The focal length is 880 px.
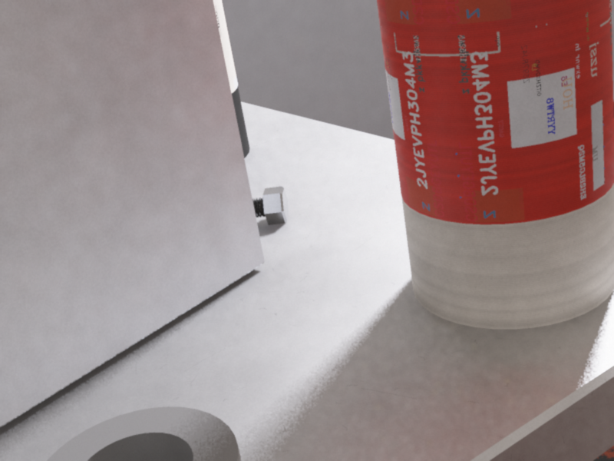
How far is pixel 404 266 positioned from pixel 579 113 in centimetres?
10.8

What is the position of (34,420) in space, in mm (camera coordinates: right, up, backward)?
(-93, -65, -300)

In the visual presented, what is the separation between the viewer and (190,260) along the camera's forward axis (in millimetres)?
348

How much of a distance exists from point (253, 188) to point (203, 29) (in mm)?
150

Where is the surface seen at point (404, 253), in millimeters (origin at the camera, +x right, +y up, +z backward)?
(41, -10, -373)

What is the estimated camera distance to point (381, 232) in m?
0.396

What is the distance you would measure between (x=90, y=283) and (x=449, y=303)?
128 mm

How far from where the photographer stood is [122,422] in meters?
0.257

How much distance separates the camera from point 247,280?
0.373 metres

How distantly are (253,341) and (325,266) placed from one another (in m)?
0.061

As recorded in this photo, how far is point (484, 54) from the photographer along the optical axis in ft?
0.877

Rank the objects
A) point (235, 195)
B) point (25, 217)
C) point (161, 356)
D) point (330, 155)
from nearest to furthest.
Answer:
point (25, 217) → point (161, 356) → point (235, 195) → point (330, 155)

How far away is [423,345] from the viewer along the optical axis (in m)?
0.305

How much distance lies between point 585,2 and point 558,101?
30 millimetres

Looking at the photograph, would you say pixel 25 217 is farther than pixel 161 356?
No

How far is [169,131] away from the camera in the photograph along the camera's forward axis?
330mm

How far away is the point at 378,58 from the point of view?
3.031 m

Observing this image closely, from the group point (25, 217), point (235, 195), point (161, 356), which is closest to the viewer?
point (25, 217)

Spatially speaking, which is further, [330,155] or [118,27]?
[330,155]

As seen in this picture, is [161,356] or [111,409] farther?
[161,356]

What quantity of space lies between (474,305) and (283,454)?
0.088 meters

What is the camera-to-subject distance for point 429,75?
0.916 feet

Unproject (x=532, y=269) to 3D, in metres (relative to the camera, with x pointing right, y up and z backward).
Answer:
(0.075, -0.013, -0.295)
